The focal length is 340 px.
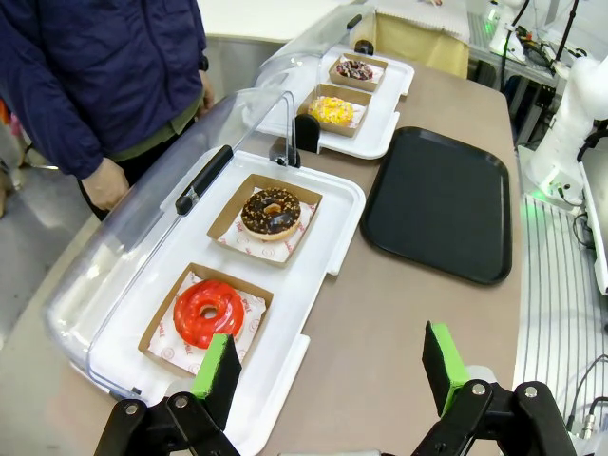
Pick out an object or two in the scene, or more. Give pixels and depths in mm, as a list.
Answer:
- counter (380, 324): 450 mm
- black tray (442, 201): 589 mm

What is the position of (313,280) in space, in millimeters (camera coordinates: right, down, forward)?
(14, 67, 481)

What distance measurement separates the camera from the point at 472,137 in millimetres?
720

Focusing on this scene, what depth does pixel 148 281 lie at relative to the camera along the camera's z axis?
47.4cm

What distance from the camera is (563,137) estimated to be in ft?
2.280

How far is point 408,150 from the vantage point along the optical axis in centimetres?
67.2

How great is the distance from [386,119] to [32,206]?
206.4cm

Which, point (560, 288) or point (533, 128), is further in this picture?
point (533, 128)

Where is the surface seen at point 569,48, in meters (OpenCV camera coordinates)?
(1.277, -0.885, 1.118)

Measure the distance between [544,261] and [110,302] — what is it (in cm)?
82.9

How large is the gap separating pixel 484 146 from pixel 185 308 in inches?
27.57

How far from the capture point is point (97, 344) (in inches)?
16.02

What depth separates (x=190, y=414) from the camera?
0.284ft

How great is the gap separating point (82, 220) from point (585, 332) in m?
2.101

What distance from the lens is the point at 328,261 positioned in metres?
0.499

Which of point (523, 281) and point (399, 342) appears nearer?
point (399, 342)

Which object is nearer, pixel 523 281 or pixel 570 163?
pixel 523 281

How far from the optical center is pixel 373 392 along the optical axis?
0.393m
